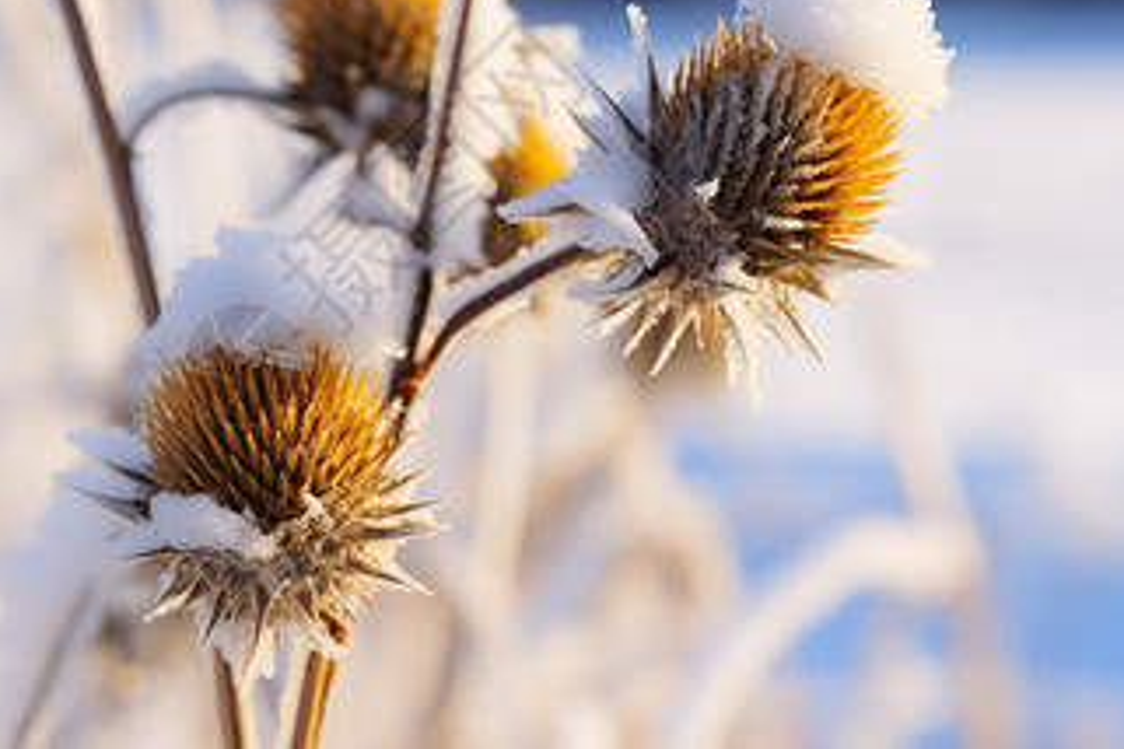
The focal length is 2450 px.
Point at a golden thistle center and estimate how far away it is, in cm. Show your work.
Position in the image: (271, 435)
Edge pixels: (148, 414), (393, 456)
Apparent size = sqrt((393 - 148)^2 + (456 - 414)^2) = 249 px
True size ≈ 2.1 cm
Depth = focal length * true size / apparent size = 2450 * 2.1 / 249 = 20.7 cm
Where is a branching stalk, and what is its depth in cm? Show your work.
Position in the image: (488, 306)
Edge pixels: (400, 383), (576, 246)
Apparent size = sqrt((576 - 400)^2 + (383 - 246)^2) = 223 px
True size ≈ 2.0 cm
Depth = focal length * true size / apparent size = 2450 * 2.0 / 223 = 22.0 cm
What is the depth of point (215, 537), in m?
0.205
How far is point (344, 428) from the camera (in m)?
0.214
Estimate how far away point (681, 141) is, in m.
0.214
